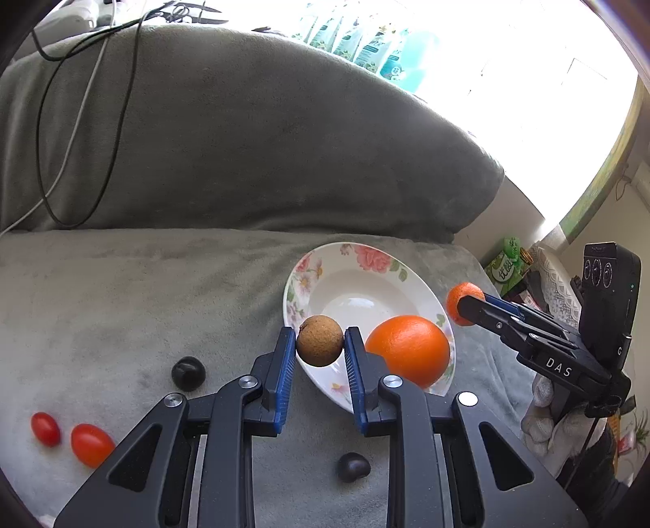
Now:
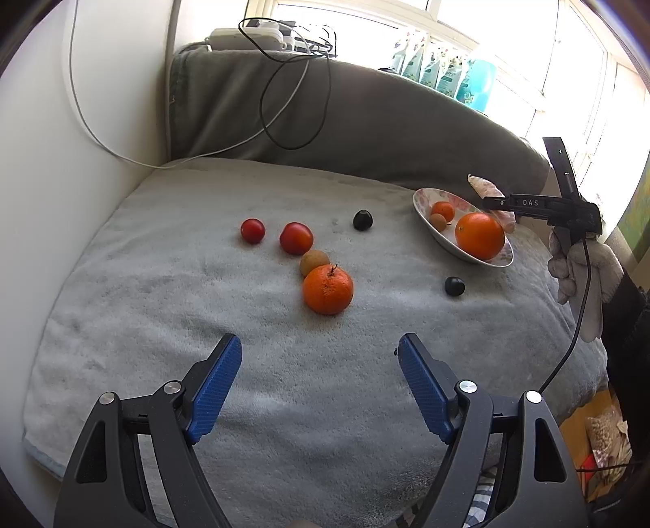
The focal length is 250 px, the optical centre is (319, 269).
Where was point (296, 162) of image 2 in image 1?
[110, 217]
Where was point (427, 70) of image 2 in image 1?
[346, 37]
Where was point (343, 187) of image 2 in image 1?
[167, 271]
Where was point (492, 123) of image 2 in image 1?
[440, 119]
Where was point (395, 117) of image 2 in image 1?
[262, 116]
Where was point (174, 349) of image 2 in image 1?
out of view
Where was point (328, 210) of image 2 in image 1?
[134, 352]
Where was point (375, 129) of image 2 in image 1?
[225, 143]
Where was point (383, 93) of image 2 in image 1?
[240, 73]
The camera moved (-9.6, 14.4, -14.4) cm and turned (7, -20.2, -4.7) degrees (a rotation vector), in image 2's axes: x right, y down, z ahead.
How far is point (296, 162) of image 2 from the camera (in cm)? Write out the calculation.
In image 1: (110, 217)
Lens distortion: too large to triangulate
Depth by eye ≈ 40.5 cm
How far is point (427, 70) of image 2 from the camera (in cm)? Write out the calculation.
In image 1: (346, 37)
Lens distortion: too large to triangulate
Depth by eye ≈ 55.8 cm
